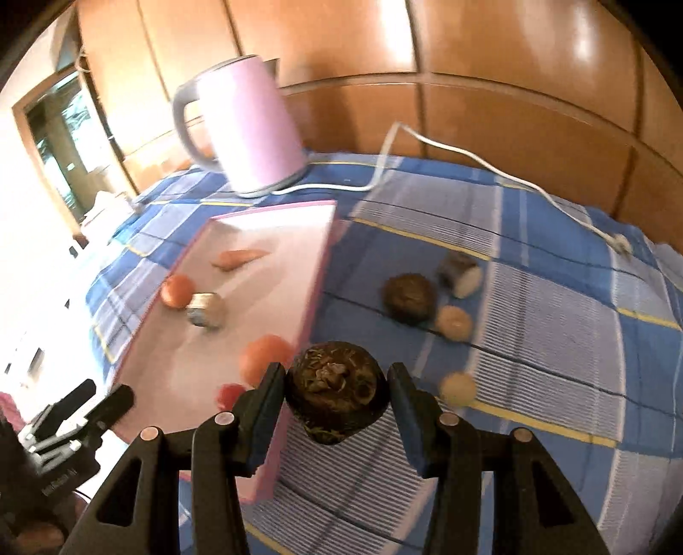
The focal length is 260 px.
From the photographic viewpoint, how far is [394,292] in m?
0.21

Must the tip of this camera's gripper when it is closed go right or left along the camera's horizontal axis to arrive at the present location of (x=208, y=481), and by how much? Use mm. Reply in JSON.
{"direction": "left", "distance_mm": 31}

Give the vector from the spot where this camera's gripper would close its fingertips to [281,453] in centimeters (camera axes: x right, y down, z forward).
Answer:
(-3.8, 6.9, 2.4)

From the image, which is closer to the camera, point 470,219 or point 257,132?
point 470,219

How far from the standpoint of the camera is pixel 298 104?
1.407 ft

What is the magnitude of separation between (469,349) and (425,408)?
0.425 ft

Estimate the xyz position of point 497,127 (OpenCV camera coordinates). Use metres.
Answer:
(0.254, -0.267, 0.286)

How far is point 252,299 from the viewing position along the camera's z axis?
0.812 feet

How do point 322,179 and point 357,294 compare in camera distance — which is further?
point 322,179

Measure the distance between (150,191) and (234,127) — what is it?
0.67 metres

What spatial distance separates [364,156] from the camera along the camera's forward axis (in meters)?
0.42

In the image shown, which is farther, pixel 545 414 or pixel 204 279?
pixel 204 279

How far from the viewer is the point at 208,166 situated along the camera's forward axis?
37.6cm

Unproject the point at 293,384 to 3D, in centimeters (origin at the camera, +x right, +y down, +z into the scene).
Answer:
(-1.7, 3.5, 10.2)

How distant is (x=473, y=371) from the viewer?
17.2 cm

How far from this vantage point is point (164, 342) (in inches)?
9.23

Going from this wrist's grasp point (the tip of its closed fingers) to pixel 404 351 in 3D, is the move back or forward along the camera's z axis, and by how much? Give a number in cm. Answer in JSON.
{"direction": "forward", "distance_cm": 6.4}

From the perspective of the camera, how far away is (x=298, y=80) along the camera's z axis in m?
0.38

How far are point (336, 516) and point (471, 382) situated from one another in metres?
0.12

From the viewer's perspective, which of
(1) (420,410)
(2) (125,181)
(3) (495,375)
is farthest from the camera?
(2) (125,181)

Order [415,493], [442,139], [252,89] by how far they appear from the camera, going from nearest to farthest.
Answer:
[415,493] < [252,89] < [442,139]

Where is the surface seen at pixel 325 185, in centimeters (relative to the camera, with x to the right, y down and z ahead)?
(-1.5, -16.5, 36.3)

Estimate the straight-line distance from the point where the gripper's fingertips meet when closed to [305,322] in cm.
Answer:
7.0

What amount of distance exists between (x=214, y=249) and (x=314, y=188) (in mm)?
172

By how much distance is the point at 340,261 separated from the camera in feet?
0.87

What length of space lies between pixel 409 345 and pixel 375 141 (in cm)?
40.0

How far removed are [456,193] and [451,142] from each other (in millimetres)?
126
